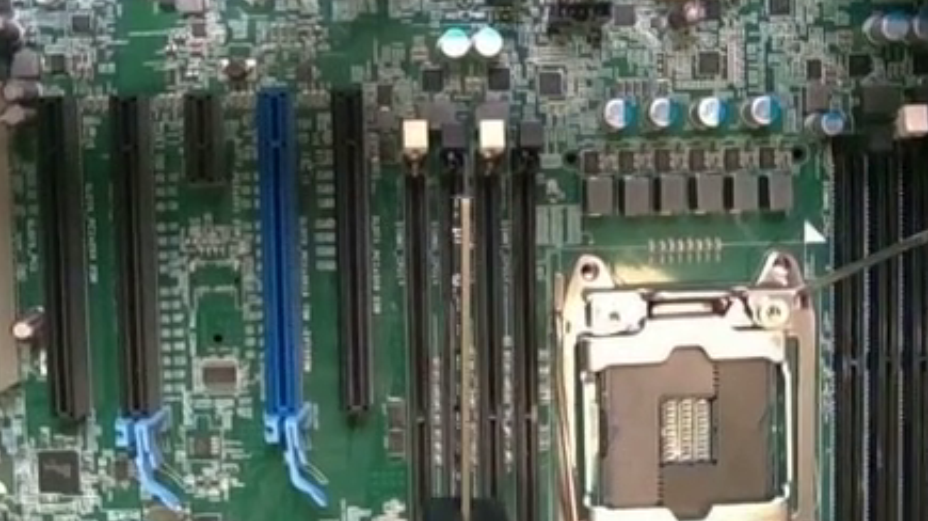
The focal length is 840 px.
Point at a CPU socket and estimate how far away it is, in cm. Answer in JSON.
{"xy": [683, 413], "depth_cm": 24.4}
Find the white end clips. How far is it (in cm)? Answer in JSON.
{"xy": [417, 135], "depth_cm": 22.3}
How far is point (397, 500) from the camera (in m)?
0.245
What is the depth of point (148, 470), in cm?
23.1
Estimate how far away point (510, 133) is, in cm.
24.1
